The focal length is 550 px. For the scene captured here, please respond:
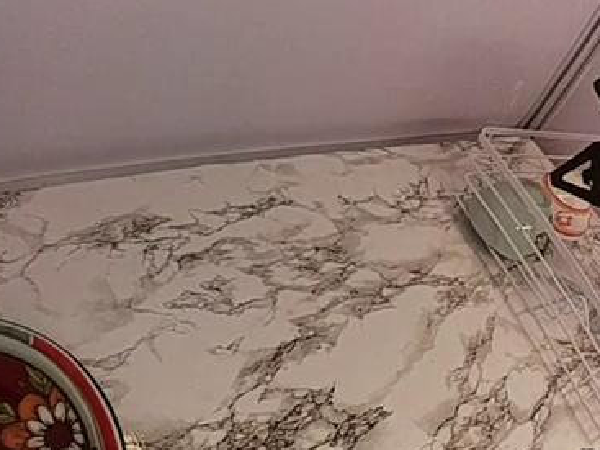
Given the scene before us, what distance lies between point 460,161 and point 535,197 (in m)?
0.170

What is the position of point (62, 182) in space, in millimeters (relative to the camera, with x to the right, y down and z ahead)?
(-238, -41, 519)

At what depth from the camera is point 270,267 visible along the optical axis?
21.15 inches

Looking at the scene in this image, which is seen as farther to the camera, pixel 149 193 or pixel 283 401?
pixel 149 193

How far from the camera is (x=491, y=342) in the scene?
22.13 inches

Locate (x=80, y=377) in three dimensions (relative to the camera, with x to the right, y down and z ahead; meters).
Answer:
(-0.157, 0.109, 0.364)

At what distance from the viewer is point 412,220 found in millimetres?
653

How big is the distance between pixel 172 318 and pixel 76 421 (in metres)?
0.148

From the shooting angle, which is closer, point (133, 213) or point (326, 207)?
point (133, 213)

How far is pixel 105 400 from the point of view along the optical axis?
0.363m

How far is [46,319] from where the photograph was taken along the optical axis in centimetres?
42.1

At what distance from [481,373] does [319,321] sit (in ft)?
0.585

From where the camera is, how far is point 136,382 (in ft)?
1.365

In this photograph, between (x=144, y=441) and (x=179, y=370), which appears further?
(x=179, y=370)

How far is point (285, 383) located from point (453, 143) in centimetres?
50.0

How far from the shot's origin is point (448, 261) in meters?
0.628

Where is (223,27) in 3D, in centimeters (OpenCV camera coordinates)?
(-7.5, -18.9, 50.3)

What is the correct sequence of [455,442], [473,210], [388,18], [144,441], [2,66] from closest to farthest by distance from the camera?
[144,441] → [2,66] → [455,442] → [388,18] → [473,210]

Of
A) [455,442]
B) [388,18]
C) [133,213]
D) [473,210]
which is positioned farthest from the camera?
[473,210]

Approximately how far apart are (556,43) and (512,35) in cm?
12.8

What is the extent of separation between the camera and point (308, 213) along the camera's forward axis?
0.604m

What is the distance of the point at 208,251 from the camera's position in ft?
1.726

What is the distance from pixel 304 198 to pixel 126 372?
0.940 feet
